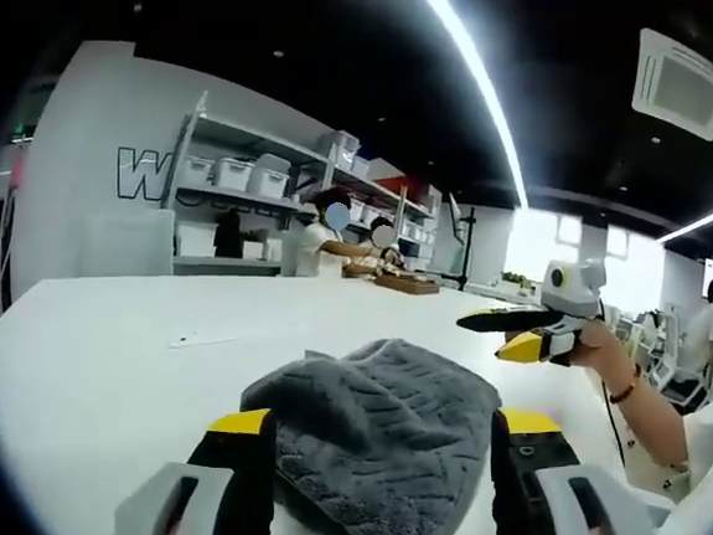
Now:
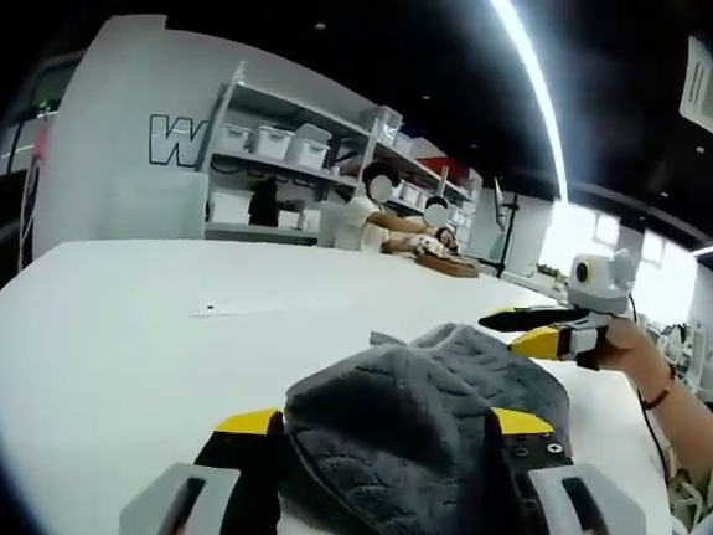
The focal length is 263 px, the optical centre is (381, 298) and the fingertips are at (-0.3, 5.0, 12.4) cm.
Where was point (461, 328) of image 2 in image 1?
[391, 342]
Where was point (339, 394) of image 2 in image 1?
[272, 395]
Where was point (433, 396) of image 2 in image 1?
[345, 394]
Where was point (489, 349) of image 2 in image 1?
[416, 358]
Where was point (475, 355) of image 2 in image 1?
[401, 364]
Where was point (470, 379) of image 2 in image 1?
[389, 383]
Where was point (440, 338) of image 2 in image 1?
[371, 352]
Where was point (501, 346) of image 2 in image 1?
[429, 355]
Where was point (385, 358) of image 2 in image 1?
[305, 366]
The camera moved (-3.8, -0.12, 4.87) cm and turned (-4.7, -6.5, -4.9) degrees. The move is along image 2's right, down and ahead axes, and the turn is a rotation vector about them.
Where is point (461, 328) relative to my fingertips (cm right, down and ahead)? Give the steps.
In image 1: (391, 342)
Lens distortion: too large to triangulate
Depth by eye ≈ 27.3 cm
Right of the camera ≈ 8.7 cm
Down from the camera ≈ 3.2 cm
Offset = (right, down, depth) - fingertips = (8.7, 3.2, 27.3) - (-0.3, 5.0, 12.4) = (9.0, -1.8, 14.9) cm
Would closing now pinch that exact spot? no
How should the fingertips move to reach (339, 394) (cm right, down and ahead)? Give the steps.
In image 1: (272, 395)
Lens distortion: too large to triangulate
Depth by eye ≈ 12.0 cm
Right of the camera ≈ -2.0 cm
Down from the camera ≈ 4.6 cm
Offset = (right, down, depth) - fingertips = (-2.0, 4.6, 12.0) - (-0.3, 5.0, 12.4) = (-1.7, -0.4, -0.4) cm
Would closing now pinch that exact spot? yes
